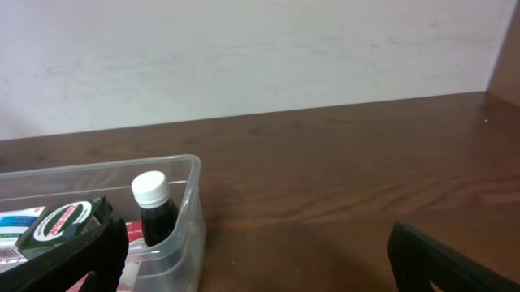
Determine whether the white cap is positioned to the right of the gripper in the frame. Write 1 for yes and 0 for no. 0
